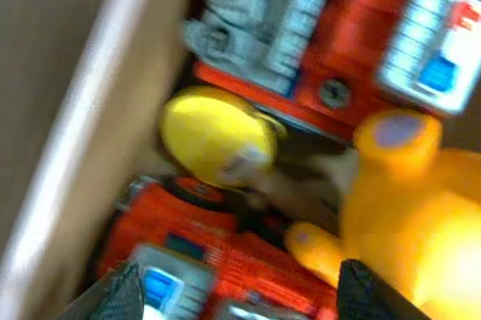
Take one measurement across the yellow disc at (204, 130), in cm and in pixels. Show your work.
Actual size ~ 5.1 cm
Edge pixels: (165, 111), (271, 164)
Apparent size = sqrt((271 - 165)**2 + (164 - 111)**2) = 119 px
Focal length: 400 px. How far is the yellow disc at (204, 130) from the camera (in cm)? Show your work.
Depth = focal length * actual size / apparent size = 400 * 5.1 / 119 = 17.1 cm
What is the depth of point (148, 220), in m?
0.156
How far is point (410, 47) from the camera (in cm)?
10.6
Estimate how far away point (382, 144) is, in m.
0.118
